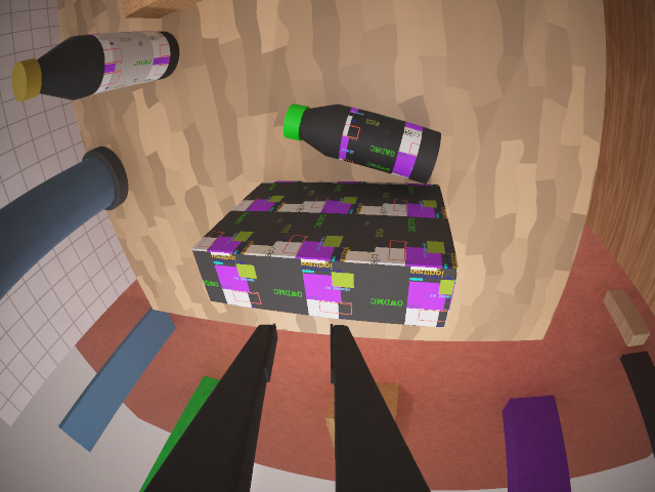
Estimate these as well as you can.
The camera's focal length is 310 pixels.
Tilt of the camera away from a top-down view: 35°
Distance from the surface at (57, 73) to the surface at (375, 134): 24.2 cm
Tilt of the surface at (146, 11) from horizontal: 89°
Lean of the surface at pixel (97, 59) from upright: 0°
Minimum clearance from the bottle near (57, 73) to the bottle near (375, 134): 14.0 cm
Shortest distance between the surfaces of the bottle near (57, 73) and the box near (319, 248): 15.4 cm
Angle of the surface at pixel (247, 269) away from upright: 90°
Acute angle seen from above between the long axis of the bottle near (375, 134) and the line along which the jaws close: 11°
